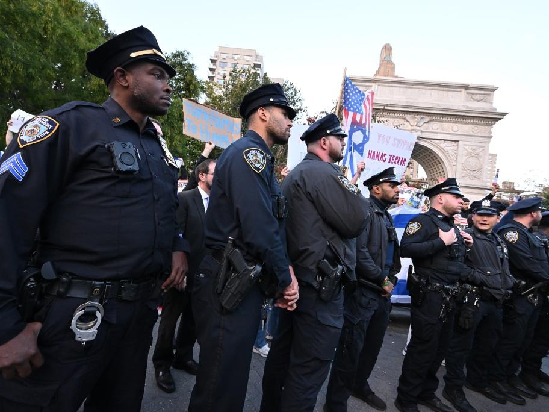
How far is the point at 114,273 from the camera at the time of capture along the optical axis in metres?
1.50

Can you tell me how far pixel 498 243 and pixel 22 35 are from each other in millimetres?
11750

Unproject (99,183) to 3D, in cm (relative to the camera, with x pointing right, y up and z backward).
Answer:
(-74, 10, -149)

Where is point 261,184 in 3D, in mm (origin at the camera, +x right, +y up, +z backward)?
(-78, 132, -2143)

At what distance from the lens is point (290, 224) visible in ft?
8.58

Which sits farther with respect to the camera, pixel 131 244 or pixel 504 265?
pixel 504 265

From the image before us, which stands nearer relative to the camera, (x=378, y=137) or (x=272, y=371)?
(x=272, y=371)

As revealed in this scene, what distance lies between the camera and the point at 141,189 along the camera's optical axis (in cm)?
162

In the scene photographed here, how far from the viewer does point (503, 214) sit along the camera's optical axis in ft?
19.9

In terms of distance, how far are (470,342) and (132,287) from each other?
3.62 meters

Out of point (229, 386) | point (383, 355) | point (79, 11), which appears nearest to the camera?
point (229, 386)

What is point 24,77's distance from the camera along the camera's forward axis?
381 inches

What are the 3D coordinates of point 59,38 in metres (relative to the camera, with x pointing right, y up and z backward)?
(-6.52, 5.06, -10.62)

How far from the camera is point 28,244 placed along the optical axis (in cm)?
133

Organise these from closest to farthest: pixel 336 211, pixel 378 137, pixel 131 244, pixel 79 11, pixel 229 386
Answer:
pixel 131 244
pixel 229 386
pixel 336 211
pixel 378 137
pixel 79 11

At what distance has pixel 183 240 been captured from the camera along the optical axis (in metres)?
2.20

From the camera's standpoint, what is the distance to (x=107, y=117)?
1634 millimetres

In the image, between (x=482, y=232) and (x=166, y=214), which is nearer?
(x=166, y=214)

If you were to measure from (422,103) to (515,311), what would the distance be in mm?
28095

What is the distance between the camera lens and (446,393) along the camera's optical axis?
3.81 m

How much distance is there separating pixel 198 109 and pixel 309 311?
5.05m

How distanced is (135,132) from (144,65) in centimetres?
33

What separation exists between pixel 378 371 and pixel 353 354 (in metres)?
1.53
